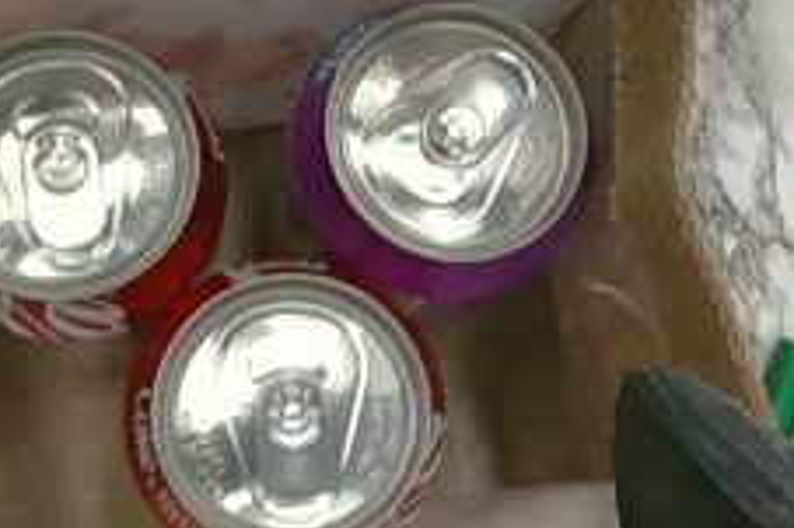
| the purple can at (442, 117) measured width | 0.060 meters. |
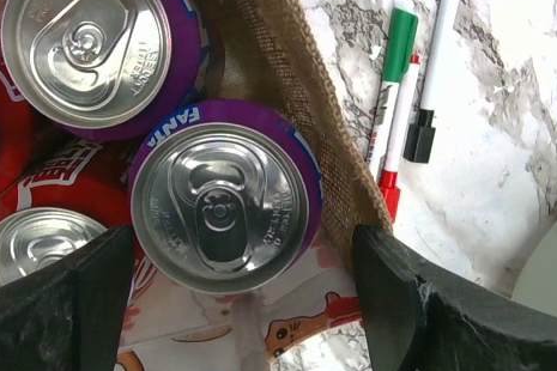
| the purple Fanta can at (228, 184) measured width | 0.059 meters. |
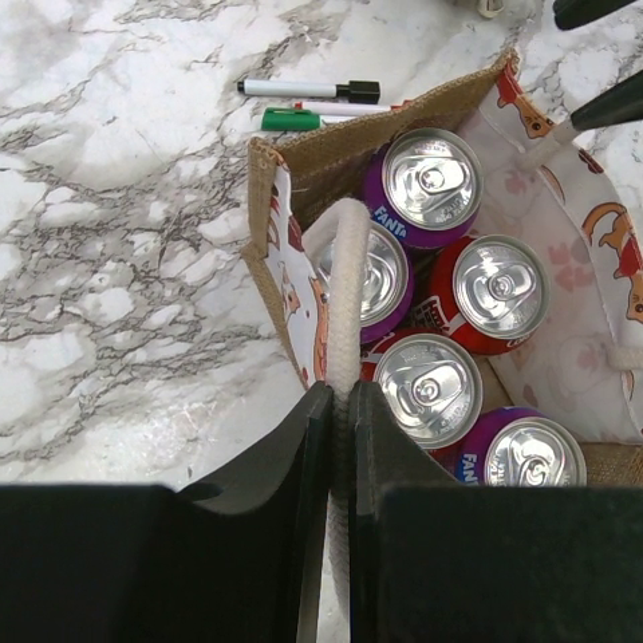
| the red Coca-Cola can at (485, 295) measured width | 0.062 meters. |
